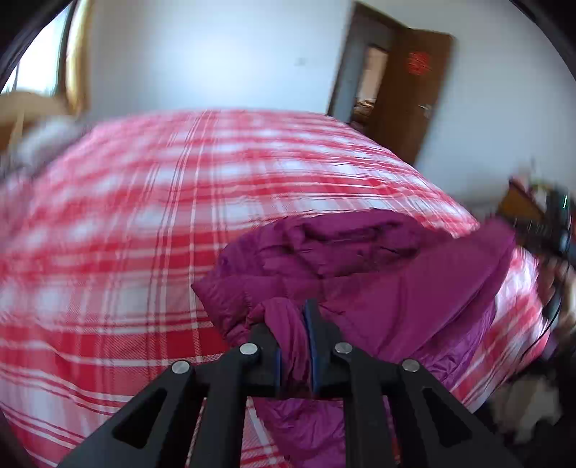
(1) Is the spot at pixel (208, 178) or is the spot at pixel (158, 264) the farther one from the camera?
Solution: The spot at pixel (208, 178)
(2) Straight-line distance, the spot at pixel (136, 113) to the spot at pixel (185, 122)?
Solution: 50.7 inches
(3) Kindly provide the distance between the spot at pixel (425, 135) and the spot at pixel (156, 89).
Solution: 106.5 inches
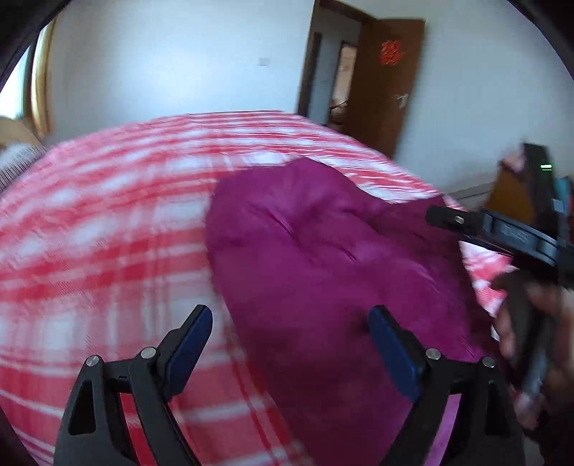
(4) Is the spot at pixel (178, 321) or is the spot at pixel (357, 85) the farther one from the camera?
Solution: The spot at pixel (357, 85)
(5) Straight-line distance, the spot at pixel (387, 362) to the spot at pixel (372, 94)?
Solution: 103.5 inches
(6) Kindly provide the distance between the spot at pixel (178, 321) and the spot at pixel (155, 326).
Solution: 0.8 inches
